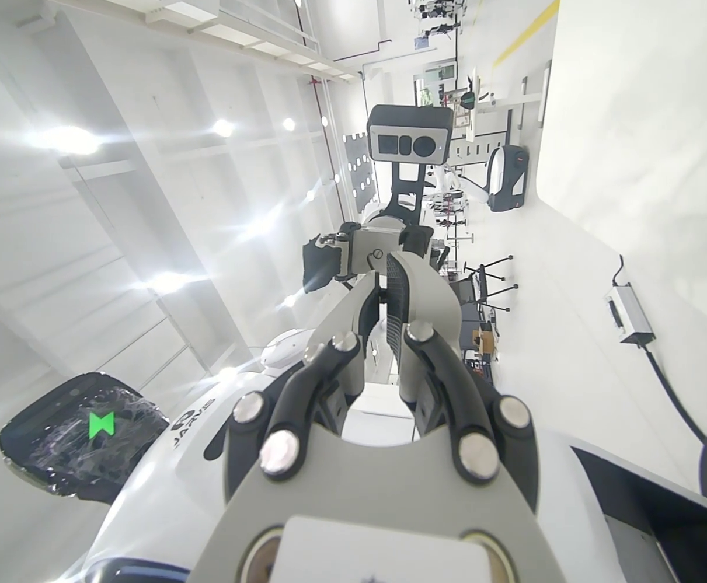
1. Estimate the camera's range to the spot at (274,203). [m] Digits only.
5.213
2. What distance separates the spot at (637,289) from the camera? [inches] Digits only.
42.9
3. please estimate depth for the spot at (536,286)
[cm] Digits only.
234.2
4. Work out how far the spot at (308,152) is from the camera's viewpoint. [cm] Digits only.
600.7
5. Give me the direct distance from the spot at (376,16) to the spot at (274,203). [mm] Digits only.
4904
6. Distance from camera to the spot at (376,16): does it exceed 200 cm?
Yes
